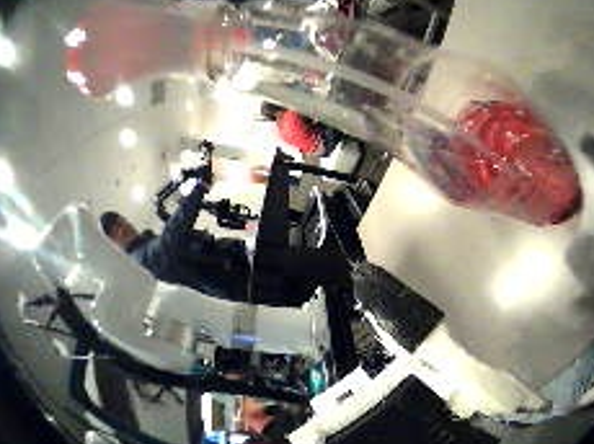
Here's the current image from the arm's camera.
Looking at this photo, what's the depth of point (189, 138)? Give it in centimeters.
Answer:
580.2
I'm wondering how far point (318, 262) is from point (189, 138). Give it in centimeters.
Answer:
696.5
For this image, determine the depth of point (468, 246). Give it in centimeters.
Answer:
15.0
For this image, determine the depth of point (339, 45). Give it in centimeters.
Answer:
5.4
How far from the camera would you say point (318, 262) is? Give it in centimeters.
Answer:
63.6
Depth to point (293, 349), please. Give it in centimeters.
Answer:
36.4
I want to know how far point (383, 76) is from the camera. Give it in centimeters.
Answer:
5.5
